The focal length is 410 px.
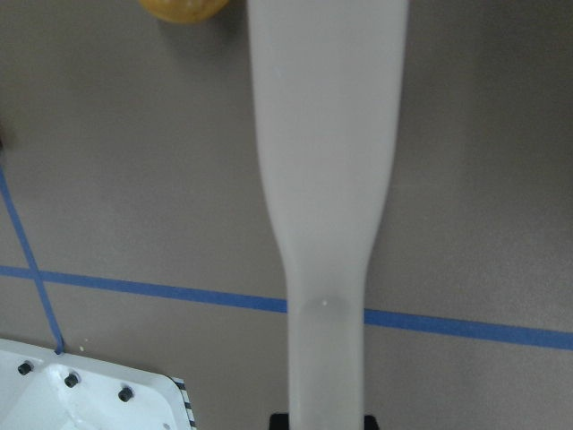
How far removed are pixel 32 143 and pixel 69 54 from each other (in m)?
0.078

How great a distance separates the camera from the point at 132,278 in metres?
0.303

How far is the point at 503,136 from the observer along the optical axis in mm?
179

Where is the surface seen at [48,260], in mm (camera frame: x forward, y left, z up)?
(333, 192, -38)

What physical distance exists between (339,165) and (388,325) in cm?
12.8

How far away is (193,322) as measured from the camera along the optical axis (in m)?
0.296

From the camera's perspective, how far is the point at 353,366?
145 mm

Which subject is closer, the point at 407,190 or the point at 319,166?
the point at 319,166

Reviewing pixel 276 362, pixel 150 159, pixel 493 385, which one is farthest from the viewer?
pixel 276 362

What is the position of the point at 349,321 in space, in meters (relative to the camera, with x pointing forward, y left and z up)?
(0.151, -0.023, -0.039)

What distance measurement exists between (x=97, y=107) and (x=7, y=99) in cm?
7.8

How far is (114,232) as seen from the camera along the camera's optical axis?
292 mm

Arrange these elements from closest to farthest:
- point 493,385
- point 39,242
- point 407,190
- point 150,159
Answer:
point 407,190 < point 493,385 < point 150,159 < point 39,242

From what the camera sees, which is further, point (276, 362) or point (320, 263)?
point (276, 362)

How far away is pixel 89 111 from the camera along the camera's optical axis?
259 mm

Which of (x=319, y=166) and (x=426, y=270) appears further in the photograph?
(x=426, y=270)

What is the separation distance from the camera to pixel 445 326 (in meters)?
0.223

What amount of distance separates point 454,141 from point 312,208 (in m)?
0.083

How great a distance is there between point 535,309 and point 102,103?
266 millimetres

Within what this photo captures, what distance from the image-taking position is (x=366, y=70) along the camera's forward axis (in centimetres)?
14.2

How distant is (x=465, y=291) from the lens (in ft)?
0.695

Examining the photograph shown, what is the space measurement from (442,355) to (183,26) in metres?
0.226

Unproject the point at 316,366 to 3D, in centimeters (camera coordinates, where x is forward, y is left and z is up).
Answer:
(13.9, -1.0, -5.1)
